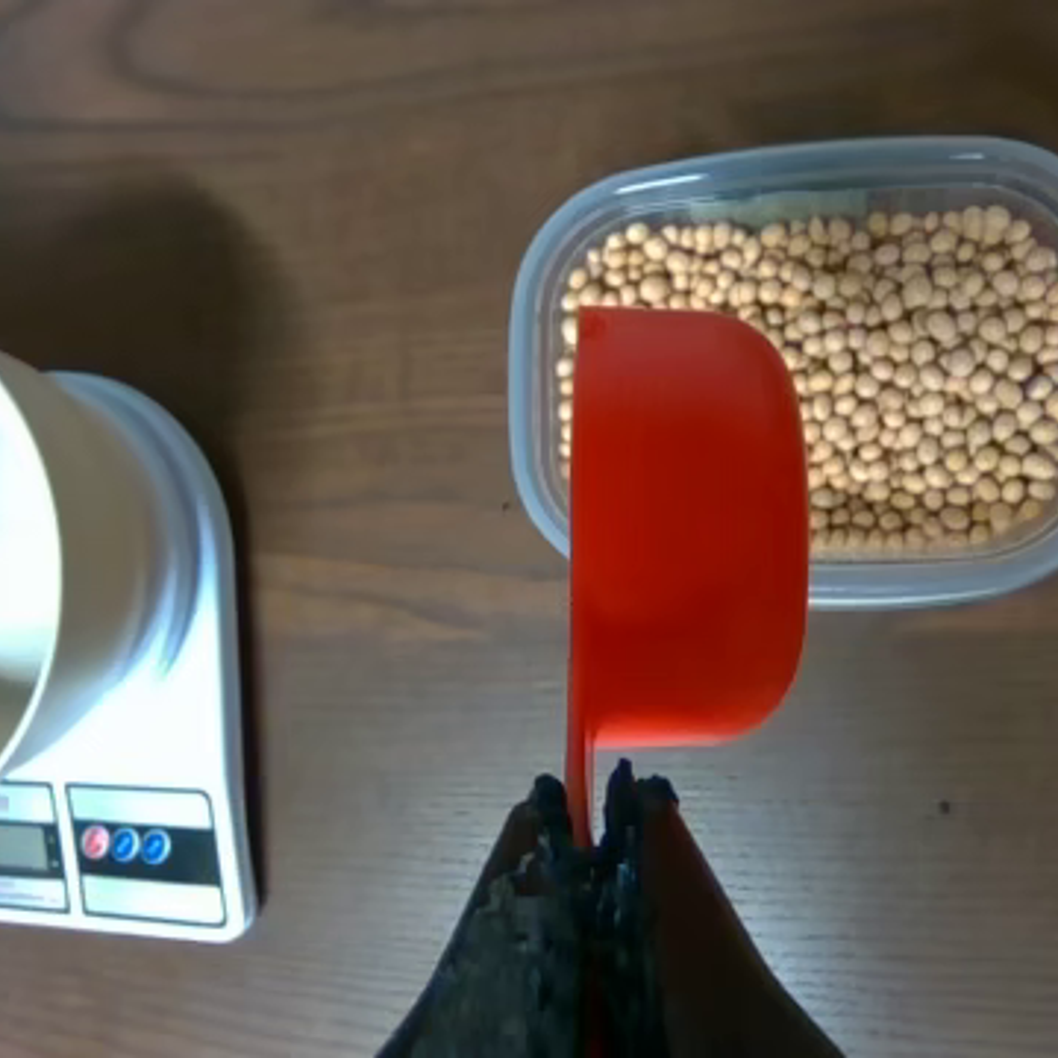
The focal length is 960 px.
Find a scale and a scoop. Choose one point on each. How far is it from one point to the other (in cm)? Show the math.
Scale: at (98, 847), depth ~ 37.2 cm
Scoop: at (686, 436), depth ~ 10.4 cm
Gap across the image ~ 23.9 cm
Depth gap = 37.2 - 10.4 = 26.8 cm
Straight-line distance = sqrt(gap across the image**2 + depth gap**2) = sqrt(23.9**2 + 26.8**2) = 35.9 cm
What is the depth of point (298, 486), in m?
0.37
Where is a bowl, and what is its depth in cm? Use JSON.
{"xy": [850, 177], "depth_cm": 25.1}
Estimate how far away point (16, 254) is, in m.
0.40
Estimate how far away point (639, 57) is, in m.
0.33
